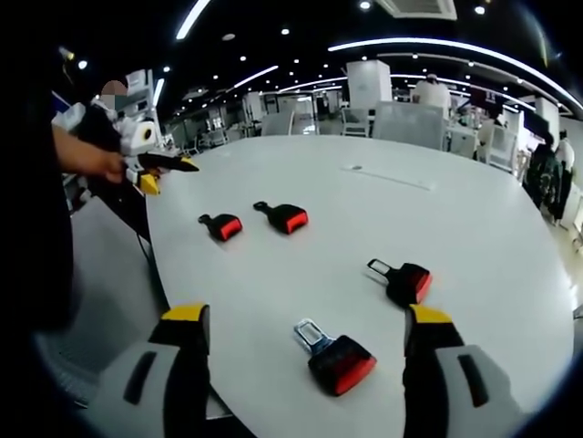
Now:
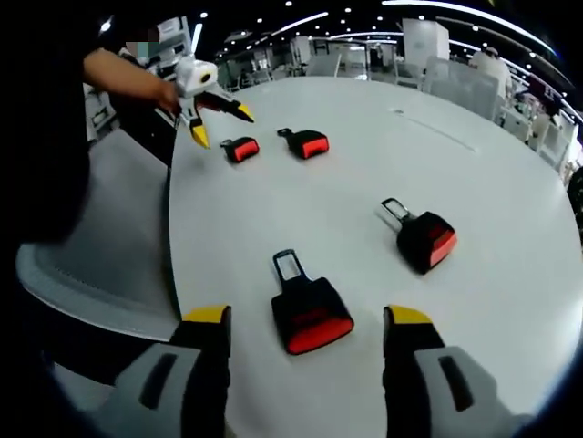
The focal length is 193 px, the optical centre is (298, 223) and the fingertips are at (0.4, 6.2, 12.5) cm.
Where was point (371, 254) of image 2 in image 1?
[369, 308]
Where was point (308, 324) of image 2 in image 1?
[345, 368]
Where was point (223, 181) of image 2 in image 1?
[217, 261]
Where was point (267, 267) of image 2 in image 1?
[290, 338]
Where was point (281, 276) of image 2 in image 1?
[307, 343]
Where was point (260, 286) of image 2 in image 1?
[289, 354]
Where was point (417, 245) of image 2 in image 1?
[404, 292]
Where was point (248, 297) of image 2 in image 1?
[281, 365]
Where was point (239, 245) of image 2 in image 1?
[254, 321]
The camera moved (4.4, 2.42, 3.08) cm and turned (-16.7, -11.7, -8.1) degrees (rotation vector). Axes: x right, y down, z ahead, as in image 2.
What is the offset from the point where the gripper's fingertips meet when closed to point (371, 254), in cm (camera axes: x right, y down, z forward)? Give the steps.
Same point in image 1: (369, 308)
Lens distortion: too large to triangulate
Estimated depth ≈ 16.8 cm
Right of the camera ≈ 6.8 cm
Down from the camera ≈ 2.8 cm
Offset = (right, down, depth) - fingertips = (6.8, 2.8, 16.8) - (0.4, 6.2, 12.5) = (6.4, -3.4, 4.3) cm
Between the fingers? no
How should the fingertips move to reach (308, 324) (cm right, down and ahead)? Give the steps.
Same point in image 1: (345, 368)
Lens distortion: too large to triangulate
Estimated depth ≈ 10.7 cm
Right of the camera ≈ 0.6 cm
Down from the camera ≈ 6.2 cm
Offset = (right, down, depth) - fingertips = (0.6, 6.2, 10.7) - (0.4, 6.2, 12.5) = (0.2, 0.0, -1.8) cm
Between the fingers? yes
